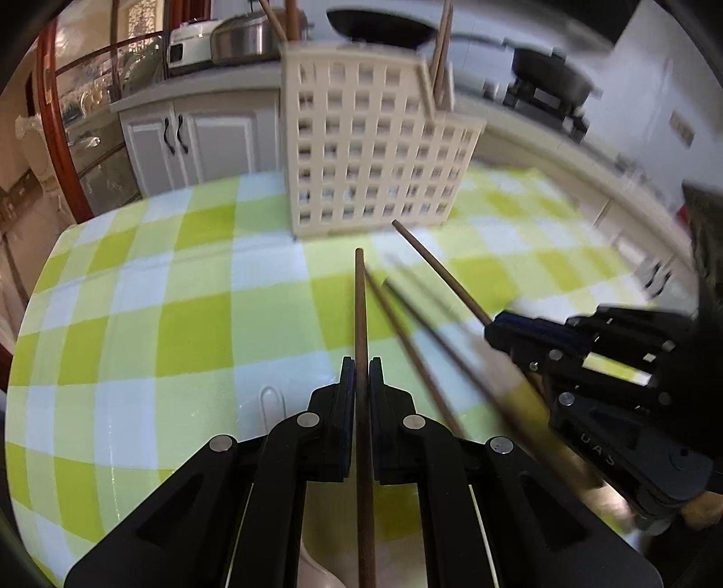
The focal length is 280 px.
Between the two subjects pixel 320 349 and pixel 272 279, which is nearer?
pixel 320 349

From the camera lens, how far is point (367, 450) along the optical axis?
11.4cm

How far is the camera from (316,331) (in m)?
0.167

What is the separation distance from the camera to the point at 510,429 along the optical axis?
0.139m

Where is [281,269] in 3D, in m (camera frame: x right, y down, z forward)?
(-0.059, -0.021, 0.194)

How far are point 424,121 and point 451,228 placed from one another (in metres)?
0.117

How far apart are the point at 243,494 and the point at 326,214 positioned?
18.5 cm

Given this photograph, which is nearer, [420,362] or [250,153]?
[420,362]

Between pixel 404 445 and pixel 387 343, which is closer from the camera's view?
pixel 404 445

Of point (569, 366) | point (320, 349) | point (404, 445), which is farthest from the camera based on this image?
point (320, 349)

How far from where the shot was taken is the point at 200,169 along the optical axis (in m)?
0.671

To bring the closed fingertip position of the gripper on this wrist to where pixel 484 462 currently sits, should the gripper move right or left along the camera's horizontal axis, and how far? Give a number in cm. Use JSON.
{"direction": "right", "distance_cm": 3.5}

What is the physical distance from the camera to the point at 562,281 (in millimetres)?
231

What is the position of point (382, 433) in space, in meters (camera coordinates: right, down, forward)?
(0.006, 0.040, 0.076)

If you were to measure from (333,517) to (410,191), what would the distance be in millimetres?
220

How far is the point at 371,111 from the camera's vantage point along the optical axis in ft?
0.469

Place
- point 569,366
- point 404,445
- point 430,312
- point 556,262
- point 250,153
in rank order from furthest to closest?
1. point 250,153
2. point 556,262
3. point 430,312
4. point 569,366
5. point 404,445

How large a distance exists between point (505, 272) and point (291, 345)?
18.7cm

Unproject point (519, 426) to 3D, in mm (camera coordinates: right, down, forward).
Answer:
(96, 79, 140)

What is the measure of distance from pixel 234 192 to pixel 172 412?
0.721 ft

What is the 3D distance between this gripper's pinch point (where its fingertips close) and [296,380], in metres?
0.042

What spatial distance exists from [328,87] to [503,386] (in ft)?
0.687

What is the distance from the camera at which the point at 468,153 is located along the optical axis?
184 millimetres

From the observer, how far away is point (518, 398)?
5.96 inches

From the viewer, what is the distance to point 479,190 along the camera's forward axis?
0.315 m

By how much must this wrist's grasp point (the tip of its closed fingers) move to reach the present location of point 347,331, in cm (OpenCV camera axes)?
(-1.0, -1.5, 3.9)

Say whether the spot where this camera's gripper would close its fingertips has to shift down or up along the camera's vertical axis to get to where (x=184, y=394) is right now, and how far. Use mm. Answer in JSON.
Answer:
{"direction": "down", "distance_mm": 20}
